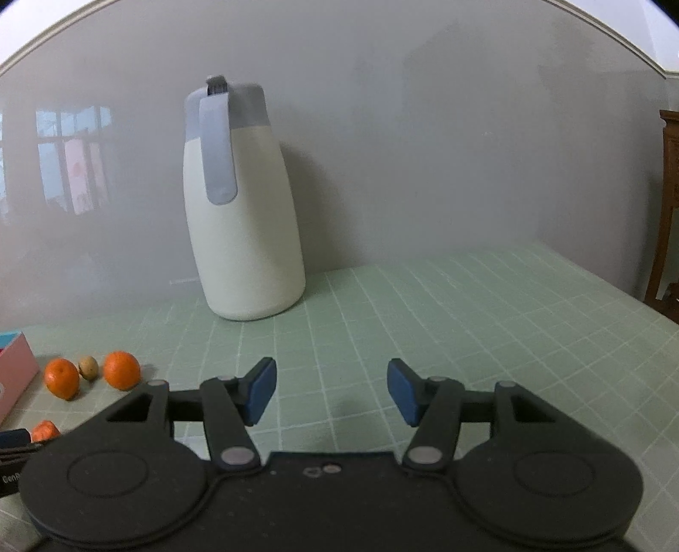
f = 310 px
Figure out whether the spot at (345,386) or the white jug at (244,221) is nearer the camera.
Answer: the spot at (345,386)
Can you tell how far the spot at (223,38) is from the camera?
Answer: 13 inches
Which lies at the greater depth: the spot at (408,326) or the spot at (350,114)?
Answer: the spot at (350,114)
How far does the camera sit from the spot at (384,266)?
Answer: 18 inches
